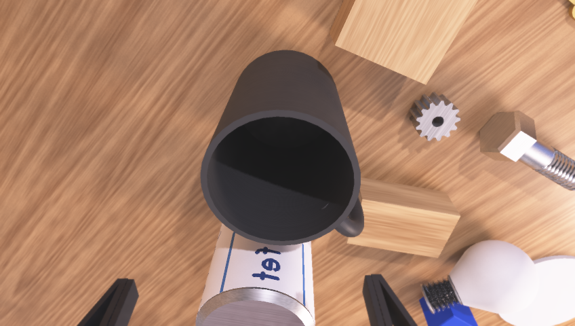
Prompt: How far is the mug displaced sideways from the gripper fingers (m)?
Response: Right 0.014 meters.

Prompt: How much reach is still needed along the approach axis to get level with the block at (405, 218) (m)?
Response: 0.122 meters.

Prompt: What's the left-right separation from the fingertips to the block at (449, 315) (m)?
Response: Right 0.156 meters.

Prompt: pointing line of jaws within 0.02 meters of the can
Response: No.

Prompt: how far to strafe and how far to raise or lower to aim at the gear
Report lengths in m.
Response: Right 0.112 meters / up 0.006 meters.

Prompt: Still short of the block at (449, 315) after the jaws advance 0.07 meters straight ahead?
Response: Yes.

Prompt: Which one's closer to my fingers, the coaster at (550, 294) or the bulb?
Response: The bulb.

